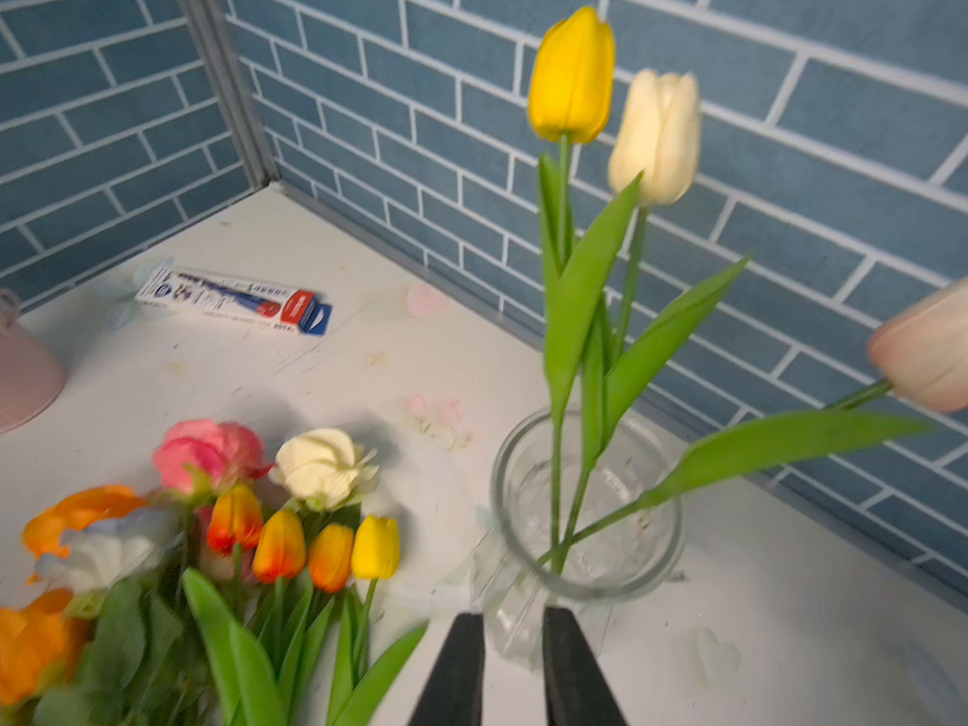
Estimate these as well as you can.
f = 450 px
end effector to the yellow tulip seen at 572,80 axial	0.127 meters
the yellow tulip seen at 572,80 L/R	right
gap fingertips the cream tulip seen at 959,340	0.156 meters
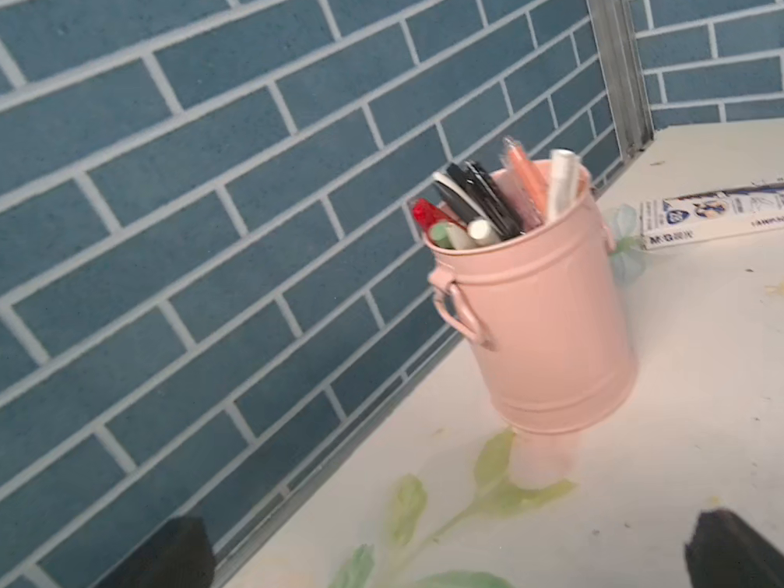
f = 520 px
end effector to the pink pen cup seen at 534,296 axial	0.147 meters
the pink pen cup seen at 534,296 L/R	right
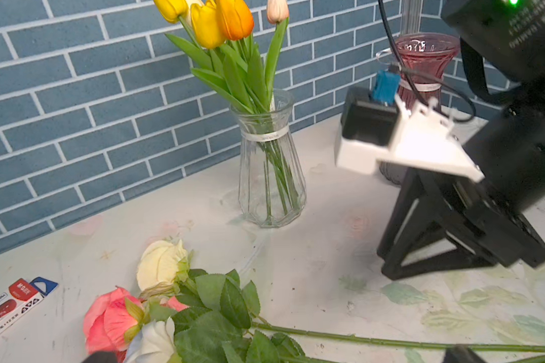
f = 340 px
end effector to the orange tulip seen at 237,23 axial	0.305 meters
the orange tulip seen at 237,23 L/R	left
